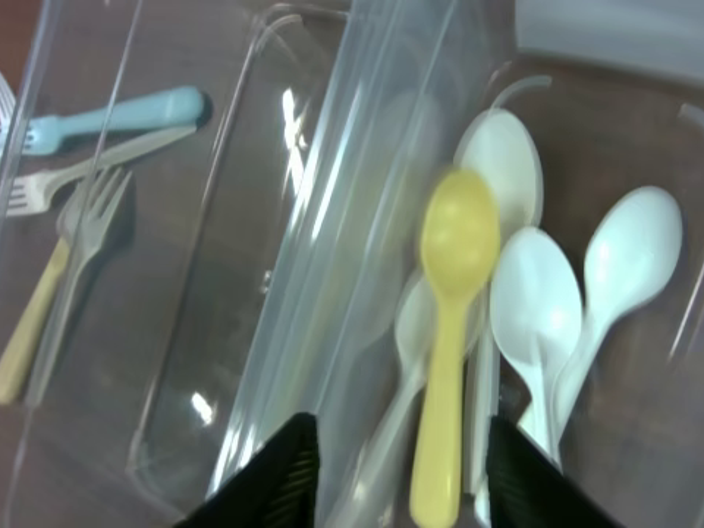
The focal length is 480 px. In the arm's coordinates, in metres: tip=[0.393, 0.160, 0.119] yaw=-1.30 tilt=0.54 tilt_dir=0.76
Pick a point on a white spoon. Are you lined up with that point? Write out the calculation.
White spoon: at (632, 255)
Going straight down, the gripper lands at: (476, 354)
Offset right in the image ≈ 0.065 m
Offset up in the image ≈ 0.043 m
Image right, in the arm's axes = (cos(yaw), sin(yaw)) = (cos(-1.30), sin(-1.30)) = (0.267, -0.964)
Image up, in the arm's axes = (-sin(yaw), cos(yaw)) = (0.964, 0.267)
Move = offset right * image right + offset up * image up = 0.065 * (0.267, -0.964) + 0.043 * (0.964, 0.267) = (0.059, -0.051) m
Goal = tip + move = (0.393, 0.160) + (0.059, -0.051) = (0.452, 0.109) m
Length of the move = sqrt(0.059^2 + (-0.051)^2) = 0.078 m
Lined up (within 0.02 m)? 0.078 >= 0.02, so no
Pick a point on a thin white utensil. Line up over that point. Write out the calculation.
Thin white utensil: at (35, 185)
Going straight down, the gripper lands at: (476, 354)
Offset right in the image ≈ -0.292 m
Offset up in the image ≈ 0.093 m
Image right, in the arm's axes = (cos(yaw), sin(yaw)) = (cos(-1.30), sin(-1.30)) = (0.267, -0.964)
Image up, in the arm's axes = (-sin(yaw), cos(yaw)) = (0.964, 0.267)
Move = offset right * image right + offset up * image up = -0.292 * (0.267, -0.964) + 0.093 * (0.964, 0.267) = (0.012, 0.306) m
Goal = tip + move = (0.393, 0.160) + (0.012, 0.306) = (0.405, 0.466) m
Length of the move = sqrt(0.012^2 + 0.306^2) = 0.306 m
Lined up already (within 0.02 m)? 0.306 >= 0.02, so no
